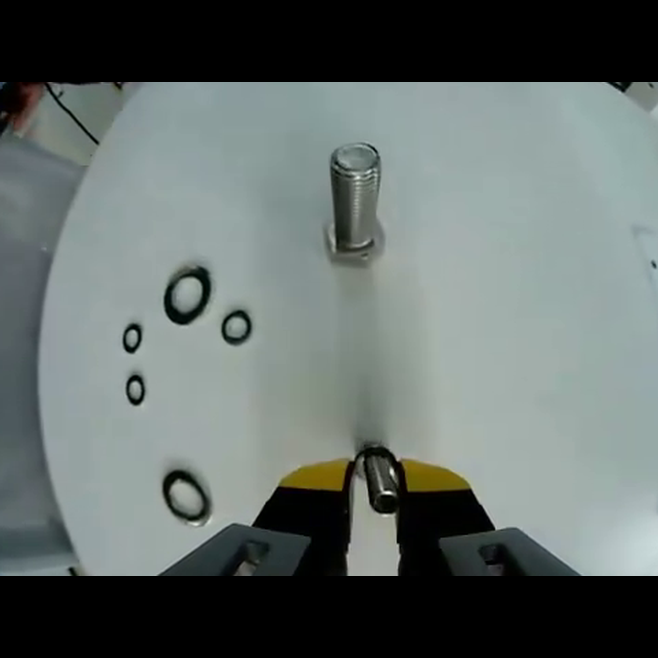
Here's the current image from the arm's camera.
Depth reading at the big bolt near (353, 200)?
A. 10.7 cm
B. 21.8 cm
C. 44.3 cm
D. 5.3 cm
A.
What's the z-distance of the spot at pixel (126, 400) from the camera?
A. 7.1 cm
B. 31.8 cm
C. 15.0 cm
C.
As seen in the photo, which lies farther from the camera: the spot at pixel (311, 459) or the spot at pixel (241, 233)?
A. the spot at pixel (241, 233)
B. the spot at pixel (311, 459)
A.
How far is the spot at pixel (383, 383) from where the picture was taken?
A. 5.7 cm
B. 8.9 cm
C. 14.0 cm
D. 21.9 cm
C.
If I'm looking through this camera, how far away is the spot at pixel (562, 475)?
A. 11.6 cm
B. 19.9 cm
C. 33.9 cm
A.
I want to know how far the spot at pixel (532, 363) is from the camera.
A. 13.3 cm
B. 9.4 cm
A.
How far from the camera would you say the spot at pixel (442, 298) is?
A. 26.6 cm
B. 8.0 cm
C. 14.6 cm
C.
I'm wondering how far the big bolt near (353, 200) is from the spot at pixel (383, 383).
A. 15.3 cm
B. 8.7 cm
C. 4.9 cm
B.
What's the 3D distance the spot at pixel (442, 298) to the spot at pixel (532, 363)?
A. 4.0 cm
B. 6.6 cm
B.
